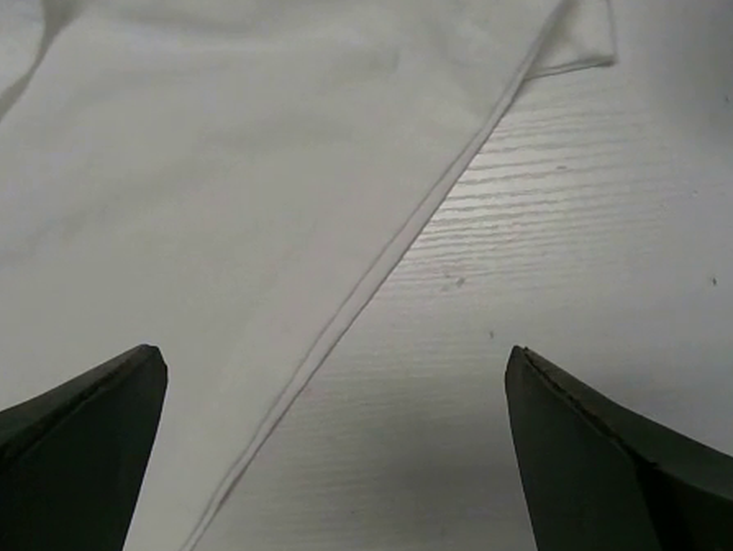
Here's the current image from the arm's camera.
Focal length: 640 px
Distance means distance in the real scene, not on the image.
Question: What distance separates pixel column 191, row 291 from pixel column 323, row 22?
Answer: Approximately 0.123m.

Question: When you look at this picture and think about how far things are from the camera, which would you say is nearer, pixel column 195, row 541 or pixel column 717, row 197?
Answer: Pixel column 717, row 197 is nearer the lens.

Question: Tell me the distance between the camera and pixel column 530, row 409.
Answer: 0.130m from the camera.

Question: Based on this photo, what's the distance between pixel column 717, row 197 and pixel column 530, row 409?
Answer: Roughly 0.148m in a straight line.

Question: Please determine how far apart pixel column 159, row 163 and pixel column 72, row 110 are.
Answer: About 0.049m apart.

